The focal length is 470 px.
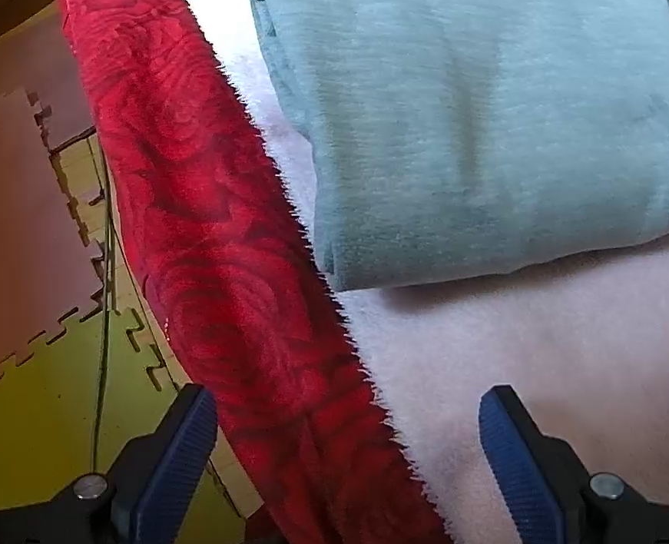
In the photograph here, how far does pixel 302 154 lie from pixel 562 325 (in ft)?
0.365

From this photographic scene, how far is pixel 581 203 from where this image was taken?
0.428ft

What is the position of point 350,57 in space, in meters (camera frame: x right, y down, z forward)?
(0.004, -0.062, 0.127)

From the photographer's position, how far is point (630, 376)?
13.8 centimetres

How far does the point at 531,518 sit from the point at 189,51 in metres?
0.227

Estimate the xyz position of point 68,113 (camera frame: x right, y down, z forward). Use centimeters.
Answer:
(-47.4, -27.9, 70.8)

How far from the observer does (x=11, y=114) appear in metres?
0.709

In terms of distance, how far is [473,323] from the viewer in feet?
0.478

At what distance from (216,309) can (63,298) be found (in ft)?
1.746

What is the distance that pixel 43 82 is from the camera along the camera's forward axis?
2.445 ft

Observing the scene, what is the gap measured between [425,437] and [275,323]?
0.058m

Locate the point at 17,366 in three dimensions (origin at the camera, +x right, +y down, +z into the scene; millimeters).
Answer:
(-432, 130, 528)

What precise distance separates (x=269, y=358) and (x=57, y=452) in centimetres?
52.4

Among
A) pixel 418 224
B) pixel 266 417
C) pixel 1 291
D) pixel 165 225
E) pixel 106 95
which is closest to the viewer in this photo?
pixel 418 224

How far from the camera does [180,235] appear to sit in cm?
16.4

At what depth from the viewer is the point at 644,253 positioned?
16.0 cm

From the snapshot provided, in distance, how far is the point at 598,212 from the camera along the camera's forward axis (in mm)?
133

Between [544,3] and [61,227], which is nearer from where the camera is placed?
[544,3]

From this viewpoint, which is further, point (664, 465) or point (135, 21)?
point (135, 21)

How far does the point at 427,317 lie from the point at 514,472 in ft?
0.223

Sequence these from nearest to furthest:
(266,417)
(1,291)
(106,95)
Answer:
(266,417)
(106,95)
(1,291)

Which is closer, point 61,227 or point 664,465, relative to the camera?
point 664,465

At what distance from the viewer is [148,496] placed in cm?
7.0
